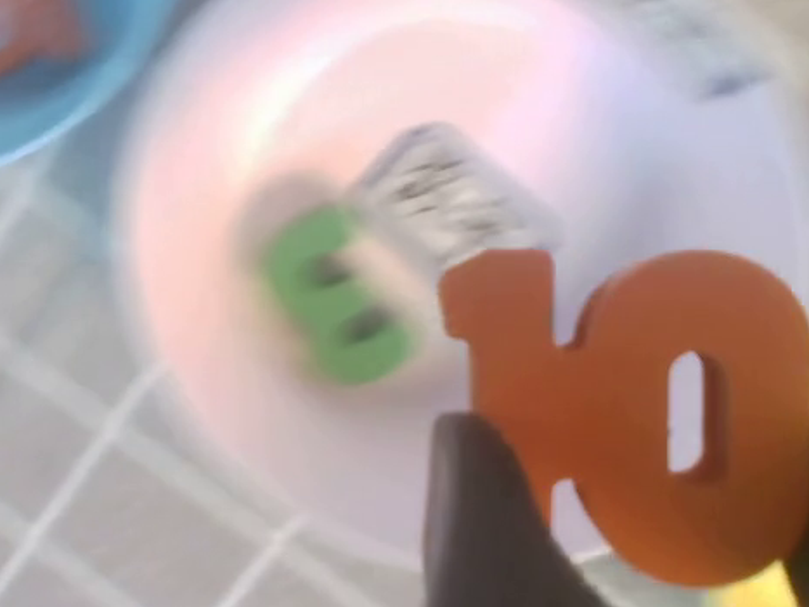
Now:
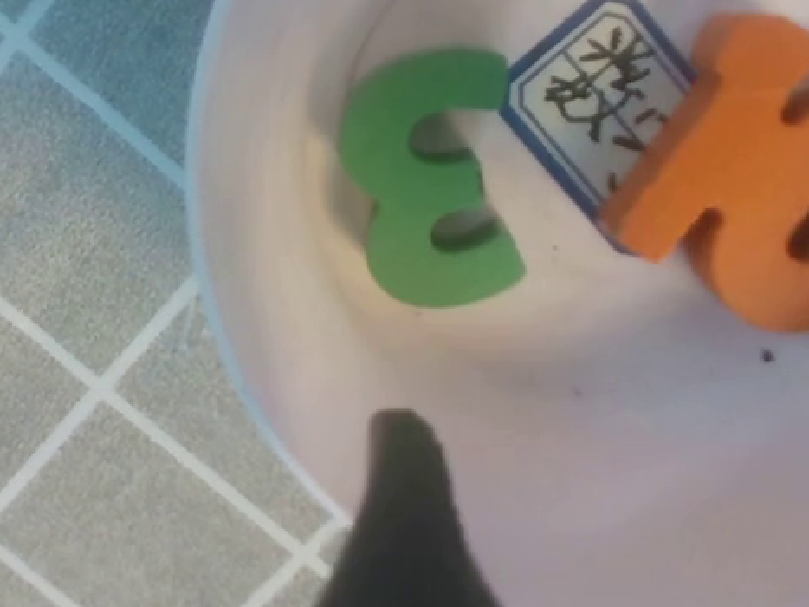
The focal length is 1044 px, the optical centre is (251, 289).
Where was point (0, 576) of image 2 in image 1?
[54, 575]
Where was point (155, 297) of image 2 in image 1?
[144, 355]
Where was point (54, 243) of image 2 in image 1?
[69, 322]
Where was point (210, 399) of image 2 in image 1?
[193, 428]
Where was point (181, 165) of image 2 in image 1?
hidden
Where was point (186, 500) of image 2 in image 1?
[183, 506]
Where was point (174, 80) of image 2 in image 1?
hidden
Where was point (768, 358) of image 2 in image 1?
hidden
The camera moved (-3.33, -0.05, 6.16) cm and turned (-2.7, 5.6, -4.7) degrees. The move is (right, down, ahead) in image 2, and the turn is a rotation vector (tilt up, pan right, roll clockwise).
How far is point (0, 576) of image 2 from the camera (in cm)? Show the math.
Match in image 1: (54, 575)
Lens distortion: small
With the camera's turn undone = (54, 575) rotated by (2.7, -5.6, 4.7) degrees = (-72, 508)
Disparity in x = -72 - 0 = -72 px
Pixels from centre = -72 - 251 = -323 px
Depth = (focal length * move right - pixels from centre * move ahead) / disparity = (1044 * (-3.33) - (-323) * 6.16) / (-72) = (-3476.52 - (-1989.68)) / (-72) = -1486.84 / (-72) = 20.7 cm
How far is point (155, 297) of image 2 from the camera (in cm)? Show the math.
Match in image 1: (144, 355)
Lens distortion: small
With the camera's turn undone = (144, 355) rotated by (2.7, -5.6, 4.7) degrees = (37, 293)
Disparity in x = 37 - 155 = -118 px
Pixels from centre = 37 - 251 = -214 px
Depth = (focal length * move right - pixels from centre * move ahead) / disparity = (1044 * (-3.33) - (-214) * 6.16) / (-118) = (-3476.52 - (-1318.24)) / (-118) = -2158.28 / (-118) = 18.3 cm
